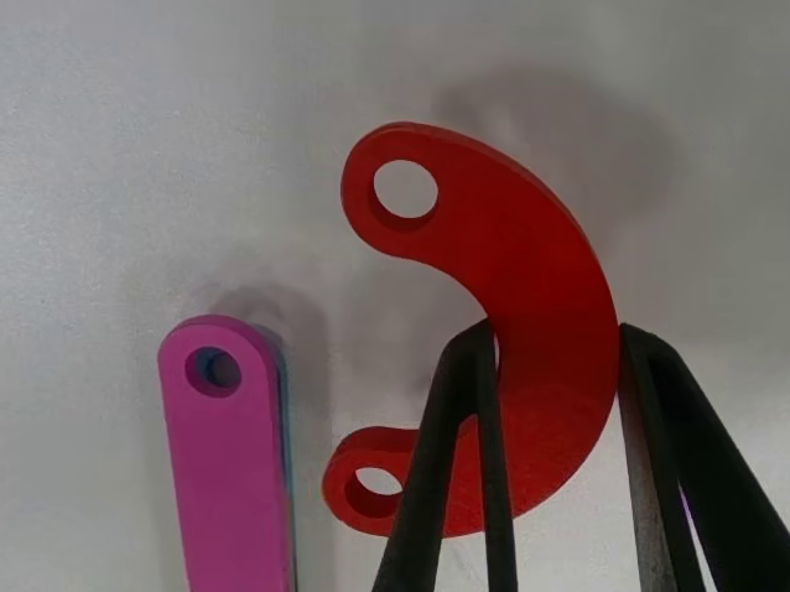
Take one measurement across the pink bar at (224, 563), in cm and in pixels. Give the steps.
Actual size ≈ 2.2 cm
Edges: (185, 566), (294, 559)
Size in the image = √((294 − 185)² + (566 − 559)²) = 109 px
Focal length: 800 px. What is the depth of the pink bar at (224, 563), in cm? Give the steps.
Distance from the camera = focal length × actual size / size in the image = 800 × 2.2 / 109 = 16.1 cm
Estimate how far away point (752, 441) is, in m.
0.15
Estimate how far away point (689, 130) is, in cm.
12.7
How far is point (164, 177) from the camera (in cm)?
13.4
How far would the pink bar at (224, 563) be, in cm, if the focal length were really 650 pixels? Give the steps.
Distance from the camera = focal length × actual size / size in the image = 650 × 2.2 / 109 = 13.1 cm
